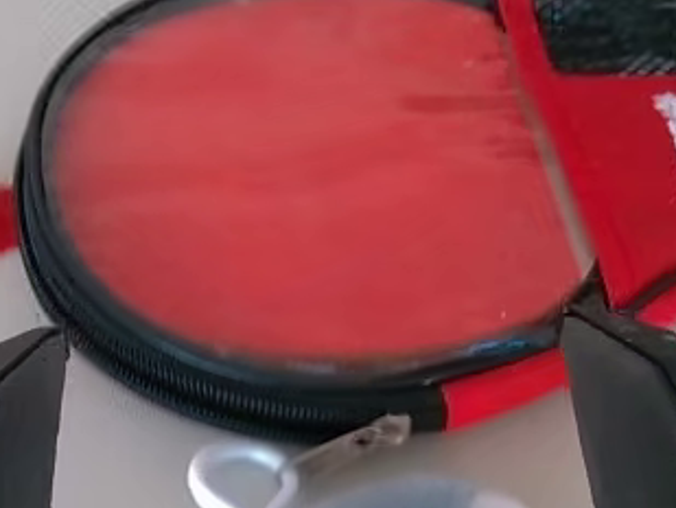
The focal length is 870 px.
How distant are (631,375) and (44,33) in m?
0.294

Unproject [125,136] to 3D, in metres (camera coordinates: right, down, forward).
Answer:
(-0.072, -0.040, 0.292)

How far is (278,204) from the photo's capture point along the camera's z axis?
0.279 meters

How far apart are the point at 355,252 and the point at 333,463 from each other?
0.222ft

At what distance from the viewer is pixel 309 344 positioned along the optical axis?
245 mm

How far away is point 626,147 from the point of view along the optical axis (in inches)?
11.44

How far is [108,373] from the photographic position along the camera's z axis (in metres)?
0.240

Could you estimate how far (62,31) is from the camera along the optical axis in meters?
0.339

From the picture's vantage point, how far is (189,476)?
0.733 feet

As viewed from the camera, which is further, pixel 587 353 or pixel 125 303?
pixel 125 303

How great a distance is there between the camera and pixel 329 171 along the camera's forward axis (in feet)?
0.948

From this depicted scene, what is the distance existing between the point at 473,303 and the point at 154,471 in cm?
10.4

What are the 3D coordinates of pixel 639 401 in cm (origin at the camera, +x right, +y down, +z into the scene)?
(3.5, 1.7, 10.3)

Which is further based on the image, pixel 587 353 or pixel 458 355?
pixel 458 355

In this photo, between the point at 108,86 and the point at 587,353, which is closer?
the point at 587,353

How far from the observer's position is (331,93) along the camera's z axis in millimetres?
312

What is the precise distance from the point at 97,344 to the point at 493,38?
184mm
